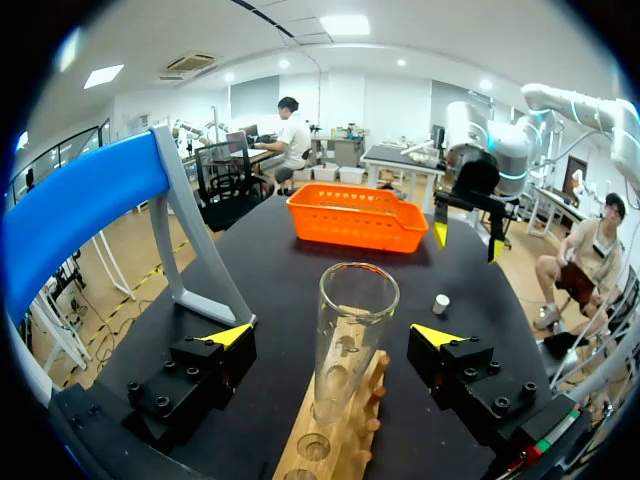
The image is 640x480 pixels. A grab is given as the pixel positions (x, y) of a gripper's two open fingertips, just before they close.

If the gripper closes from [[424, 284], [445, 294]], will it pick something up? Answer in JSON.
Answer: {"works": false, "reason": "misses"}

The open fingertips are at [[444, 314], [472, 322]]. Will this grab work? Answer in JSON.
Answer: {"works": false, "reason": "finger_hits_object"}

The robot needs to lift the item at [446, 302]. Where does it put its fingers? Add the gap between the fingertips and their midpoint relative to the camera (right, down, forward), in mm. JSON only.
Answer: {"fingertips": [[427, 302], [449, 314]], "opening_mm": 43, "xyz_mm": [172, 93, 297]}

